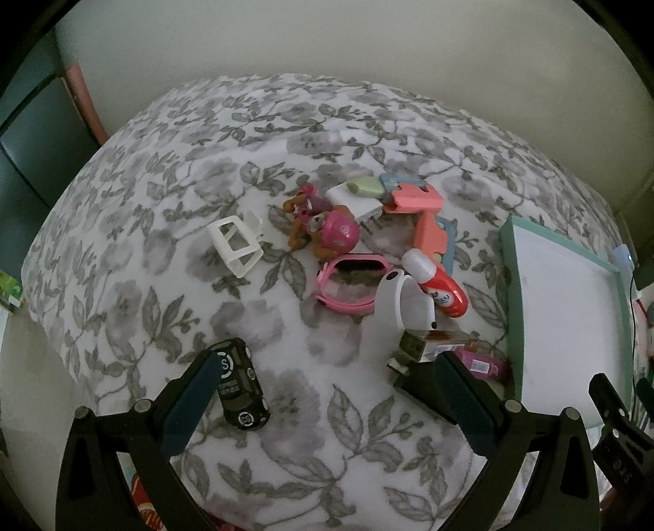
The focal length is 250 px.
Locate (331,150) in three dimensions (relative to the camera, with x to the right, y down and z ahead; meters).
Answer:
(0.007, -0.167, 0.291)

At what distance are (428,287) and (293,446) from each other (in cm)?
16.0

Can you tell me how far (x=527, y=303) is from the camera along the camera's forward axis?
0.203 meters

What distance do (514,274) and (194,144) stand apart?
0.460 m

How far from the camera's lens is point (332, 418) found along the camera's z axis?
17.0 cm

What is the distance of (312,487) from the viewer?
0.145 meters

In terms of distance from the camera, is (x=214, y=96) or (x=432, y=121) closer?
(x=432, y=121)

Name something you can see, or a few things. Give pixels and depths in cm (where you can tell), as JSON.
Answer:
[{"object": "coral toy pistol", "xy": [425, 213], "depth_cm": 22.5}, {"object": "pink ring", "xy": [348, 284]}, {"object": "black toy car", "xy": [241, 386], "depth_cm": 15.8}, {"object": "red-and-white bottle", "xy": [440, 284], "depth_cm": 17.9}]

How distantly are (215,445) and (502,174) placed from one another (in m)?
0.477

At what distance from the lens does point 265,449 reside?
15.8cm

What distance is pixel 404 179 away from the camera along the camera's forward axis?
239mm

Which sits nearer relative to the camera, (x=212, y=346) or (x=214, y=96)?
(x=212, y=346)

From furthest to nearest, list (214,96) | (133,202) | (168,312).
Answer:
1. (214,96)
2. (133,202)
3. (168,312)

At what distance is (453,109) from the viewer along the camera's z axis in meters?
0.368

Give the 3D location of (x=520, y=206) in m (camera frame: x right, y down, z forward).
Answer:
(0.264, -0.101, 0.256)

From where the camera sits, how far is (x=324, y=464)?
0.154 metres

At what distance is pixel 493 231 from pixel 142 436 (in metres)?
0.332

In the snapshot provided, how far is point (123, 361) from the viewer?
0.597 feet
